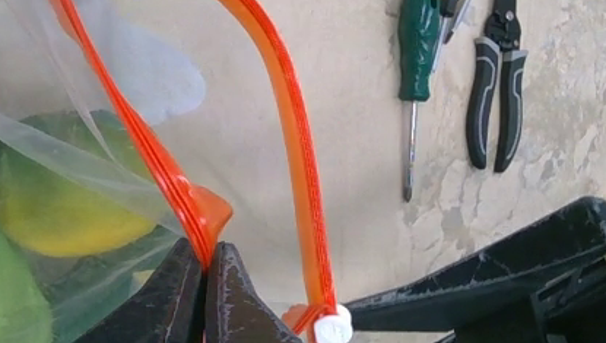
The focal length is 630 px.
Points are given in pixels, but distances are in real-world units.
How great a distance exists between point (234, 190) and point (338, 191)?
83 millimetres

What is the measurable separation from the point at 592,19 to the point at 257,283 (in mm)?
421

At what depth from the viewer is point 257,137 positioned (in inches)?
15.97

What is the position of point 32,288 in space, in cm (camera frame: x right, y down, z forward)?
(-10.1, 4.4, 22.7)

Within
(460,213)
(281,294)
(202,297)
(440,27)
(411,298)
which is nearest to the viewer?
(202,297)

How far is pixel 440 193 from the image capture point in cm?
50.3

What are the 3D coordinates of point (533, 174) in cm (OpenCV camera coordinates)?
(19.9, 0.2, 57.0)

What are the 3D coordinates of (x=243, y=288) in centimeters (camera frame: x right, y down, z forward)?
(-1.1, 2.0, 11.0)

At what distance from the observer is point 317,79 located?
43.2 cm

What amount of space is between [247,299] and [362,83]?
1.195ft

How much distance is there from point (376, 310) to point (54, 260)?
0.131 metres

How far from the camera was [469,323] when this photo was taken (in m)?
0.298

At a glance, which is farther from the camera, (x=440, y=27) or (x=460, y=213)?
(x=460, y=213)

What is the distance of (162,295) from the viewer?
10.3 cm

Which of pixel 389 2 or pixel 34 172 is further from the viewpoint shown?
pixel 389 2

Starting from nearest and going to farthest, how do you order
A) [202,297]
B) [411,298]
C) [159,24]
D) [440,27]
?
[202,297] < [411,298] < [159,24] < [440,27]

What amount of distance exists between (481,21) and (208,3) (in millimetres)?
248

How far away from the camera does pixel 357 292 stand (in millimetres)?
459

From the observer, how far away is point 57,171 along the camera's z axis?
0.753 ft

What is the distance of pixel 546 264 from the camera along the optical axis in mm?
253

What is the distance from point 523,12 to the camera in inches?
21.80

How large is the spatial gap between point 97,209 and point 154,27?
0.161 meters

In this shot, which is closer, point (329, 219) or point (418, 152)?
point (329, 219)
